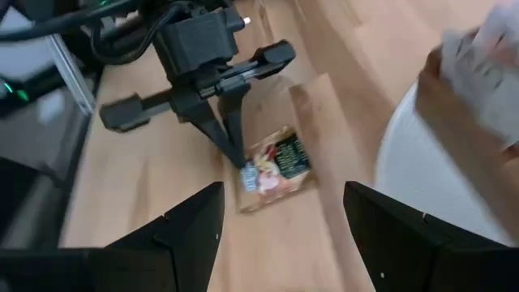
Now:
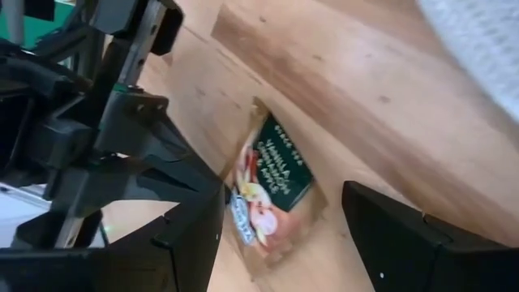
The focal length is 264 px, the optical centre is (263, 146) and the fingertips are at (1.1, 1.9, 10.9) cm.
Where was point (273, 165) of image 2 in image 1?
[288, 156]
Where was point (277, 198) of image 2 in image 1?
[284, 171]
